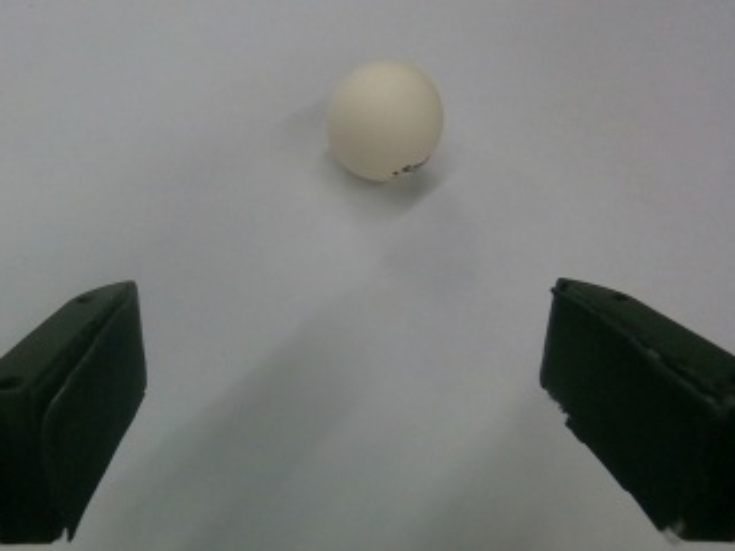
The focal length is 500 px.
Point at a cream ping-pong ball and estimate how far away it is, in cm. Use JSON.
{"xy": [387, 104], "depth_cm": 15.8}
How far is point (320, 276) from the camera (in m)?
0.17
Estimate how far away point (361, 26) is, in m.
0.23
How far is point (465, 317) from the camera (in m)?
0.16
